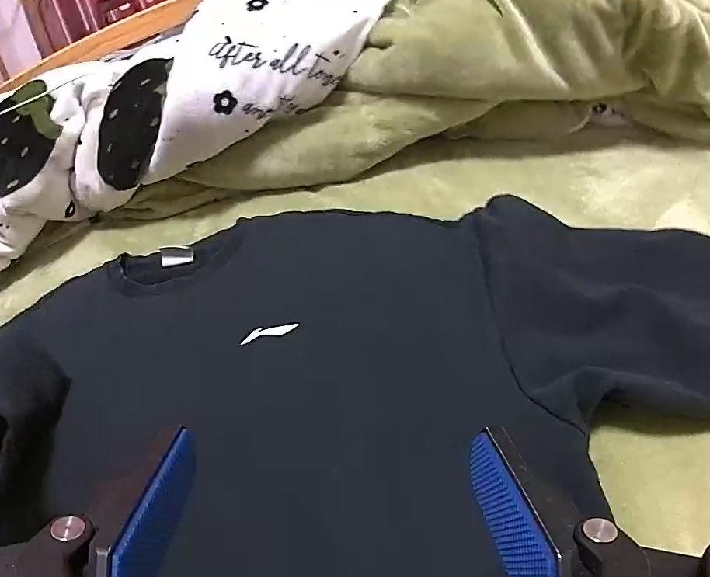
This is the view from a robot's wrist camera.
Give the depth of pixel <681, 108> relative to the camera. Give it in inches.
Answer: The depth is 18.4 in.
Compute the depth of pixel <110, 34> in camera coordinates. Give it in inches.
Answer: About 30.1 in.
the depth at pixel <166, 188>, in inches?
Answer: Roughly 22.4 in from the viewpoint.
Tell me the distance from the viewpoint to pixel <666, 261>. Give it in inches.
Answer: I'd estimate 12.8 in.
